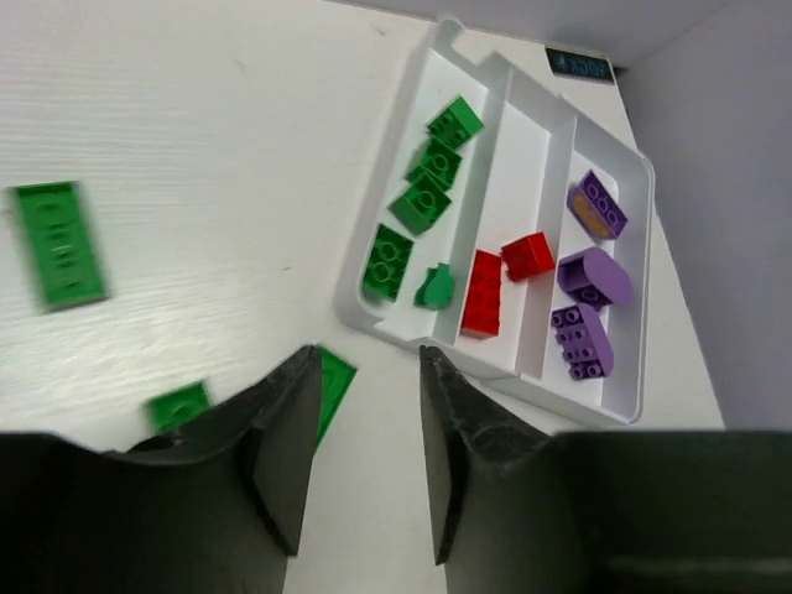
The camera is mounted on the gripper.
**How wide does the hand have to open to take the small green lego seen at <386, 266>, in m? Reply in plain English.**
From the image, the width of the small green lego seen at <386, 266> is estimated at 0.026 m.

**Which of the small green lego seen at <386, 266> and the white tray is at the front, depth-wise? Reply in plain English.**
From the camera's viewpoint, the closer of the small green lego seen at <386, 266> and the white tray is the small green lego.

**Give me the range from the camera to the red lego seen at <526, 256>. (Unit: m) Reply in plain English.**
The picture puts the red lego seen at <526, 256> at a depth of 0.386 m.

